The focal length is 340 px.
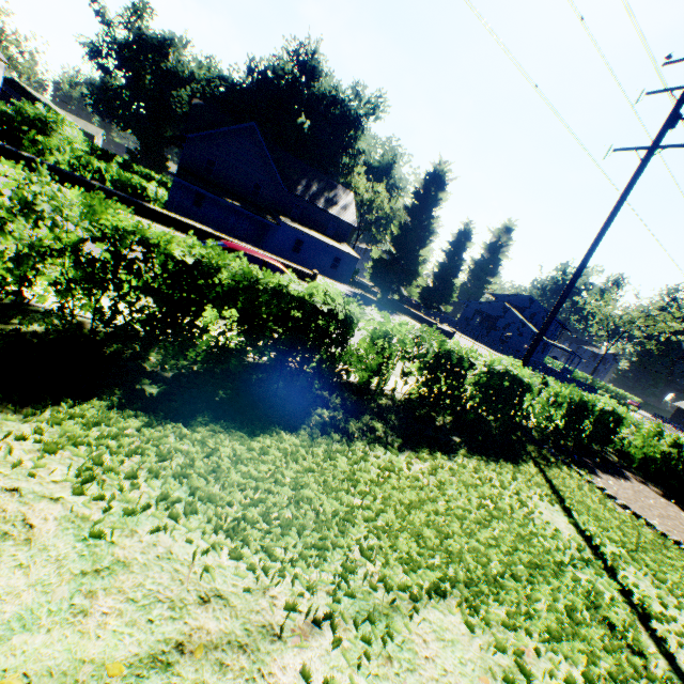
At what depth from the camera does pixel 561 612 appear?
11.9 ft

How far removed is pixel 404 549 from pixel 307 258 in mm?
36504

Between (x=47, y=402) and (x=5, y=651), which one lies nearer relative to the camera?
(x=5, y=651)

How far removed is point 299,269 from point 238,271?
17.5 meters

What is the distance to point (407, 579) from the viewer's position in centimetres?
313

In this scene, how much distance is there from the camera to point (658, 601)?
482cm

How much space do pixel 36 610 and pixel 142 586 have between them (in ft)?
1.72

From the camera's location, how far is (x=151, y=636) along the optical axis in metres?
2.00

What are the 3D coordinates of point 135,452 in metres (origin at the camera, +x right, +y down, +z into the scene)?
(-1.93, 1.03, 3.20)

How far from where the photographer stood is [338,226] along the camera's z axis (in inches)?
1699

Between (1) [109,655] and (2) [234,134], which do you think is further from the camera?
(2) [234,134]

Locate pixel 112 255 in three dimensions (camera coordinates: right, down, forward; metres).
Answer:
(-2.81, -1.05, 4.19)

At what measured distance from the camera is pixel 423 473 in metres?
5.15

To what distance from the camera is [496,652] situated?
9.48 feet

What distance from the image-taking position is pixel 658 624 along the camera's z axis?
14.1ft

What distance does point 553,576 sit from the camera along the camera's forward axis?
4.18 m

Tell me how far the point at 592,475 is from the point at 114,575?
11.3m

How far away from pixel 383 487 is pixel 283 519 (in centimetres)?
161

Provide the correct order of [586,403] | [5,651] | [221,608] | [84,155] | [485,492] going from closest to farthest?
1. [5,651]
2. [221,608]
3. [485,492]
4. [586,403]
5. [84,155]

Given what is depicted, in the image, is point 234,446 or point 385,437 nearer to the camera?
point 234,446

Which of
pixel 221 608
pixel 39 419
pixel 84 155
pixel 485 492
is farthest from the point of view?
pixel 84 155

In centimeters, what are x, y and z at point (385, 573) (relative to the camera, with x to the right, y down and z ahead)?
(40, 213, 315)

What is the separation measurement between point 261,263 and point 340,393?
14.2 feet
